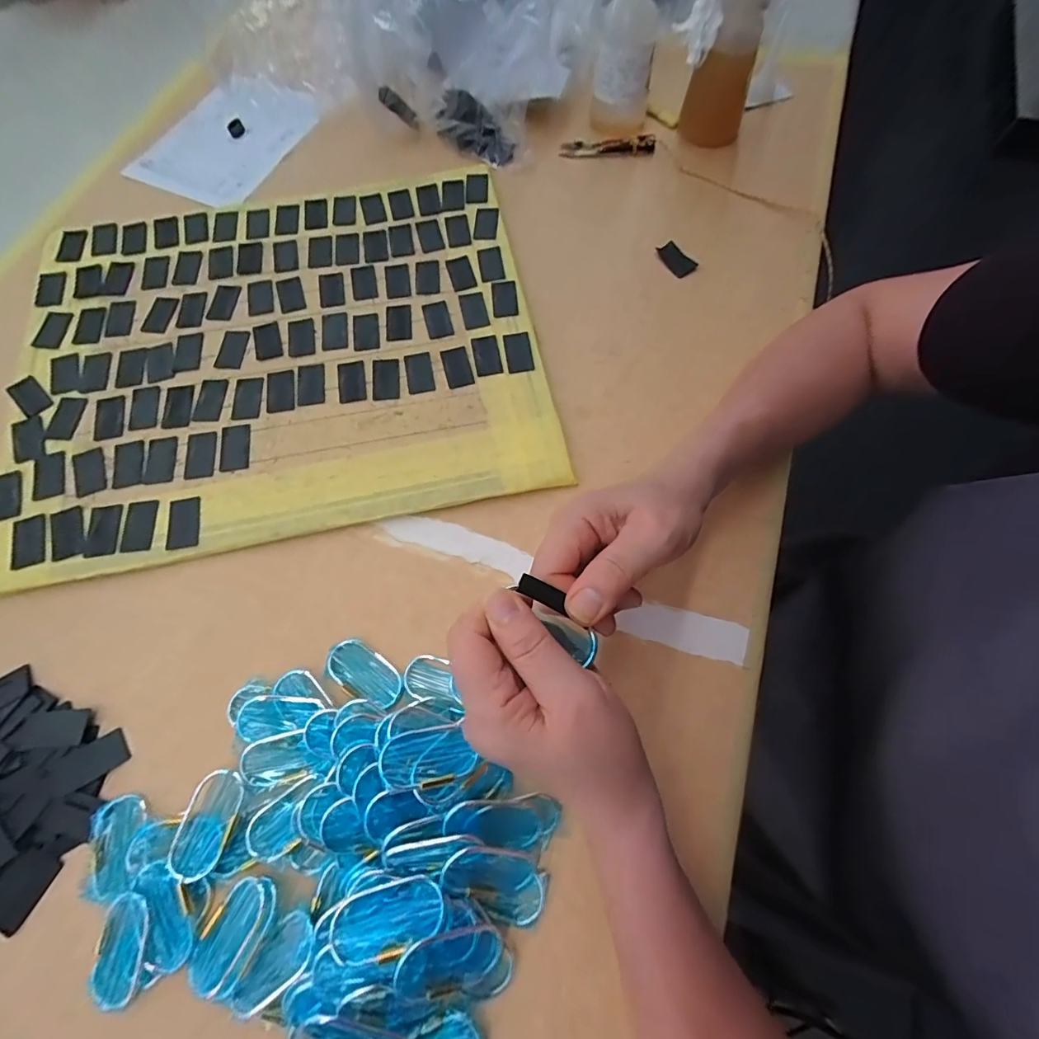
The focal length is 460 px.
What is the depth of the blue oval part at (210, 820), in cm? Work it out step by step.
Endpoints: (227, 770), (183, 883)
Actual span ≈ 7.7 cm
Span in pixels = sqrt((227 - 183)^2 + (883 - 770)^2) = 121 px
Depth = focal length * actual span / span in pixels = 460 * 7.7 / 121 = 29.3 cm
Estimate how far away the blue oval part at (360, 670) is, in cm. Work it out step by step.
Endpoints: (331, 649), (398, 700)
Actual span ≈ 5.9 cm
Span in pixels = sqrt((398 - 331)^2 + (700 - 649)^2) = 84 px
Depth = focal length * actual span / span in pixels = 460 * 5.9 / 84 = 32.3 cm
